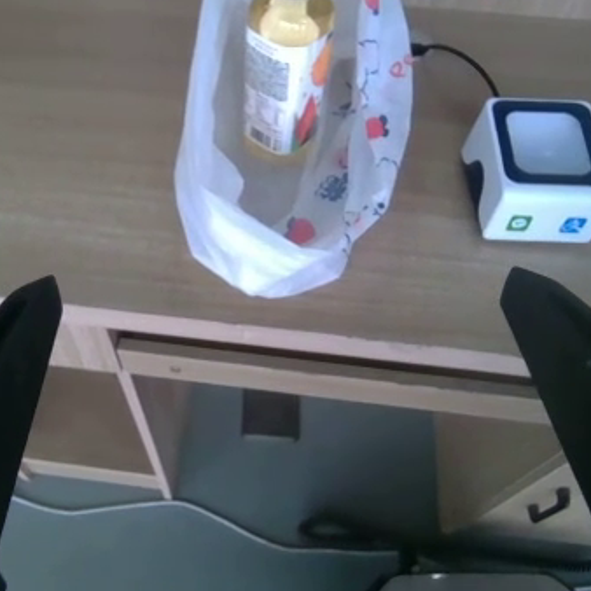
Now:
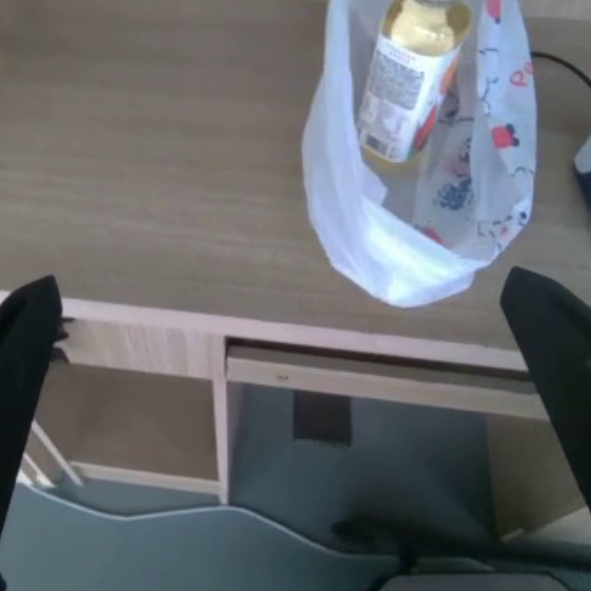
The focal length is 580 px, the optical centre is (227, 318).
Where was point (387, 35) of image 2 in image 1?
[254, 28]
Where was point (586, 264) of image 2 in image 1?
[466, 256]
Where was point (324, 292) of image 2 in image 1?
[194, 283]
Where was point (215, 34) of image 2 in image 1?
[125, 29]
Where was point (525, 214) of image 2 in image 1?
[383, 204]
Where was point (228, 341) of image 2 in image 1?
[115, 334]
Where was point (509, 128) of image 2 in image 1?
[382, 119]
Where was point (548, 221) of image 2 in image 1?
[433, 212]
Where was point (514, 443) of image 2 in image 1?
[455, 437]
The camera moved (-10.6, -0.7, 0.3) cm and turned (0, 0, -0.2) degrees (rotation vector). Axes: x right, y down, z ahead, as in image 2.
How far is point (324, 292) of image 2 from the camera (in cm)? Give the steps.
Match in image 1: (194, 283)
Lens distortion: small
Without the rotation = (194, 283) rotated by (0, 0, 0.2) degrees = (194, 283)
Parallax in x = 194 - 324 = -130 px
Pixels from centre = 194 - 227 = -33 px
Depth = (focal length × move right - pixels from centre × move ahead) / parallax = (580 × (-10.6) - (-33) × 0.3) / (-130) = (-6148 - (-9.9)) / (-130) = -6138.1 / (-130) = 47.2 cm
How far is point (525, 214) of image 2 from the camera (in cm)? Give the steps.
Match in image 1: (383, 204)
Lens distortion: small
Without the rotation = (383, 204) rotated by (0, 0, 0.2) degrees = (383, 205)
Parallax in x = 383 - 525 = -142 px
Pixels from centre = 383 - 227 = 156 px
Depth = (focal length × move right - pixels from centre × move ahead) / parallax = (580 × (-10.6) - 156 × 0.3) / (-142) = (-6148 - 46.8) / (-142) = -6194.8 / (-142) = 43.6 cm
